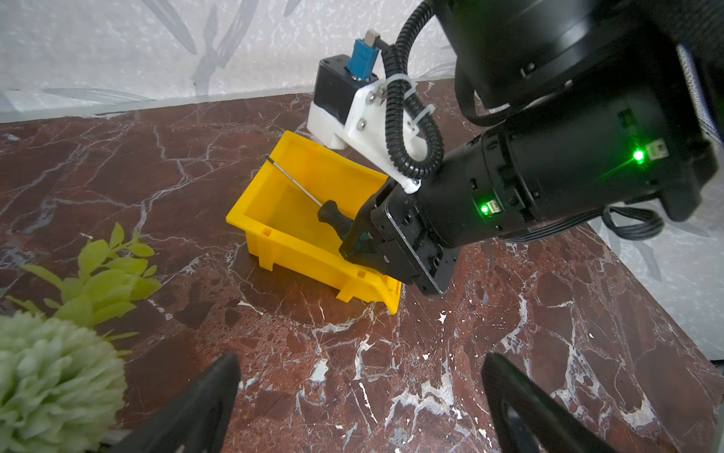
- Hey, is the hand aimed at the screwdriver to within about 46 mm?
- Yes
- I need to line up with the bright yellow plastic open-top bin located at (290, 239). How far sideways? I need it in millimetres.
- Left 60 mm
- What is the lateral distance, with direction, from the gripper tips to the pale green plant located at (114, 280)? I need it in millimetres.
- Left 135 mm
